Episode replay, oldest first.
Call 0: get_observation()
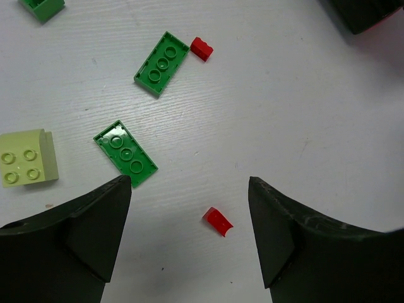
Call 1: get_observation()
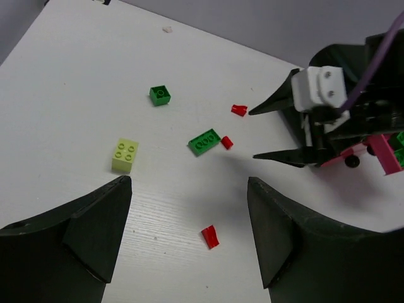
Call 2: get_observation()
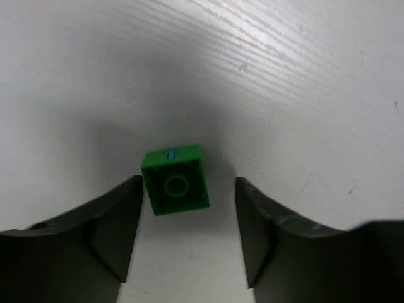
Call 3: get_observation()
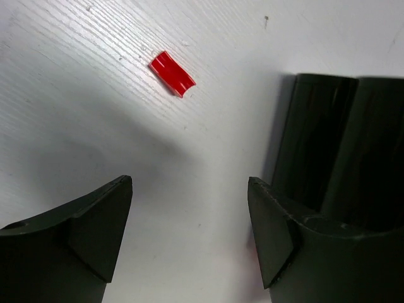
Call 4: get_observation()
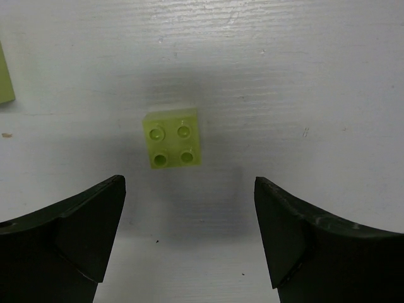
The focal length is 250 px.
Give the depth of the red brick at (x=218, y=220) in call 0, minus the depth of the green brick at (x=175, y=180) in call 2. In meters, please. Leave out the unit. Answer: 0.129
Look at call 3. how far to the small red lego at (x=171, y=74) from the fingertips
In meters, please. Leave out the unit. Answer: 0.088
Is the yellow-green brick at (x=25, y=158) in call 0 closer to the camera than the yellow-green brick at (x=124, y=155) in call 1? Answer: yes
